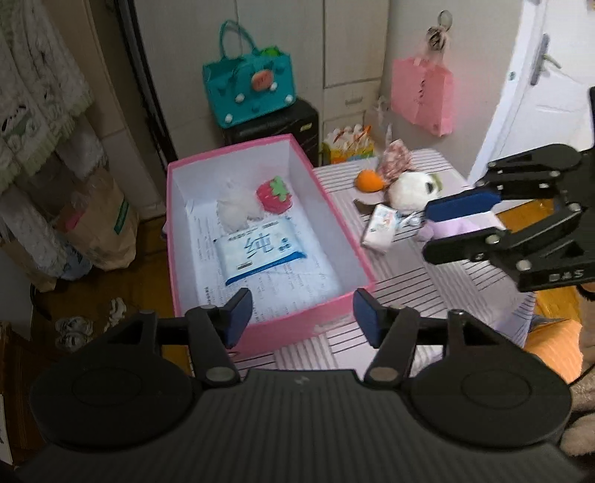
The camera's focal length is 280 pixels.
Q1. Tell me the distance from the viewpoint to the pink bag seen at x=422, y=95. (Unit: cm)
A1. Estimated at 94.5 centimeters.

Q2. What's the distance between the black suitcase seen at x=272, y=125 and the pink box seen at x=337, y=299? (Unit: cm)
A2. I get 79.3 centimeters.

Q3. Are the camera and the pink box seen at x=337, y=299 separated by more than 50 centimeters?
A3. no

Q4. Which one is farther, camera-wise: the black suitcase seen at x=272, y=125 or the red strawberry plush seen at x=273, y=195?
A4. The black suitcase is more distant.

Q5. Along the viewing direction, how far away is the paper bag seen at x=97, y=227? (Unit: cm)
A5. Approximately 81.0 centimeters.

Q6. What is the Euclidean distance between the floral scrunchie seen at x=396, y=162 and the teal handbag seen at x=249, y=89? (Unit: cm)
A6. 57.8 centimeters

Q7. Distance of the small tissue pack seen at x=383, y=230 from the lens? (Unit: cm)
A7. Close to 41.8 centimeters.

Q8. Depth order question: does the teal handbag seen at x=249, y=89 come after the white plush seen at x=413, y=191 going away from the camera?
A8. yes

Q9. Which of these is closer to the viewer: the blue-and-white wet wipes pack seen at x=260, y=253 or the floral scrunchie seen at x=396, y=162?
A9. The blue-and-white wet wipes pack, it seems.

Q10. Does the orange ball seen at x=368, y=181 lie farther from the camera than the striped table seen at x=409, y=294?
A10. yes

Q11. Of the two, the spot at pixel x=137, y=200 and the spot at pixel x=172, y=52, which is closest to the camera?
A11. The spot at pixel x=172, y=52, I think.

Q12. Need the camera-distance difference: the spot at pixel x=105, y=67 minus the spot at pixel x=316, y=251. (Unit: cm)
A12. About 29.6 centimeters.

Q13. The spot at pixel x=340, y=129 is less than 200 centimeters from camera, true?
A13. yes

